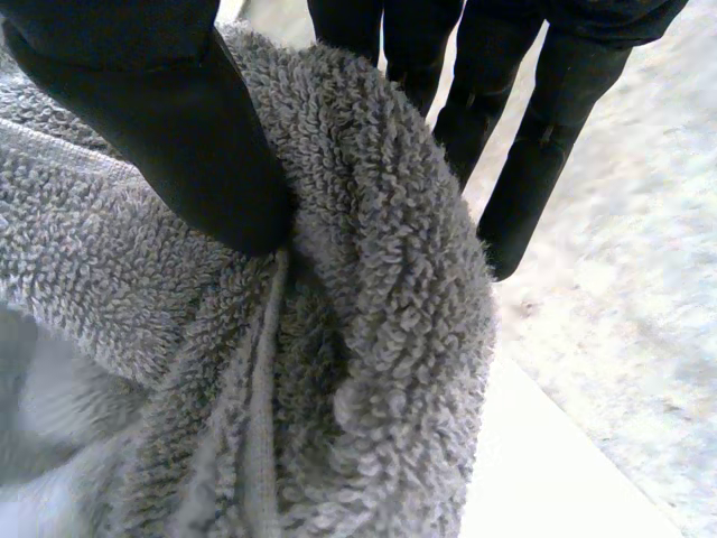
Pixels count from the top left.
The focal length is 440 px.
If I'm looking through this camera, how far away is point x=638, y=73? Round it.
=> Roughly 0.52 meters.
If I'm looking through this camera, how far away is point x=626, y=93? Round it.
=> Roughly 0.53 meters.
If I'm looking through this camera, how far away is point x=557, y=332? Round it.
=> Roughly 0.60 meters.
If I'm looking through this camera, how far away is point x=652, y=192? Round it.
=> Roughly 0.53 meters.
